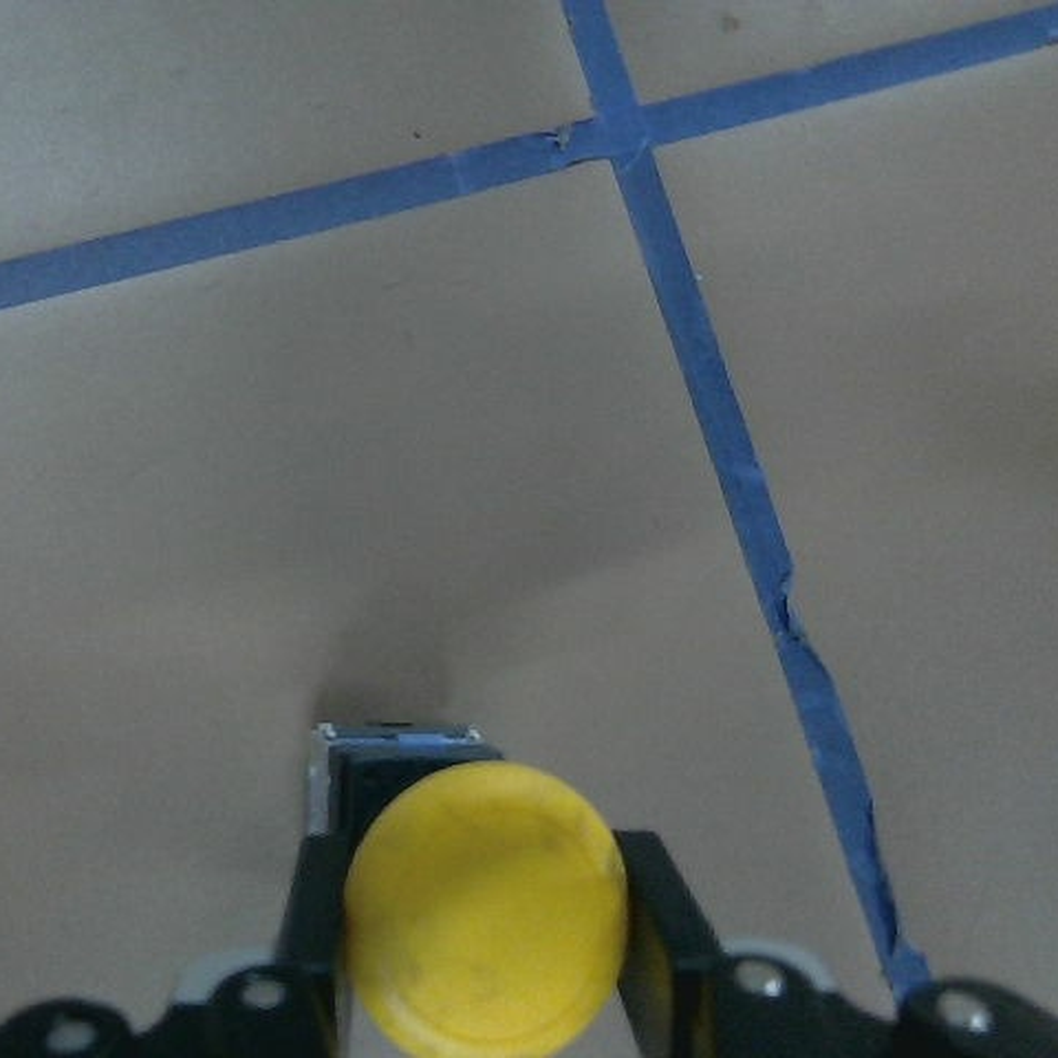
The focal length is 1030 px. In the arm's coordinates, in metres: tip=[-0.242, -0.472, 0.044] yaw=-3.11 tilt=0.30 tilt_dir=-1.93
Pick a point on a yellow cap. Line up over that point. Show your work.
Yellow cap: pixel (481, 935)
Going straight down, the gripper lands at: (478, 898)
Error right in the image ≈ -0.004 m
Error up in the image ≈ 0.000 m
Image right, in the arm's axes = (cos(yaw), sin(yaw)) = (cos(-3.11), sin(-3.11)) = (-1.000, -0.032)
Image up, in the arm's axes = (-sin(yaw), cos(yaw)) = (0.032, -1.000)
Move = error right · image right + error up · image up = -0.004 · (-1.000, -0.032) + 0.000 · (0.032, -1.000) = (0.004, 0.000) m
Goal = tip + move = (-0.242, -0.472) + (0.004, 0.000) = (-0.238, -0.472) m
Distance to move = √(0.004² + 0.000²) = 0.004 m
Lined up before the move (within 0.02 m)? 0.004 < 0.02, so yes
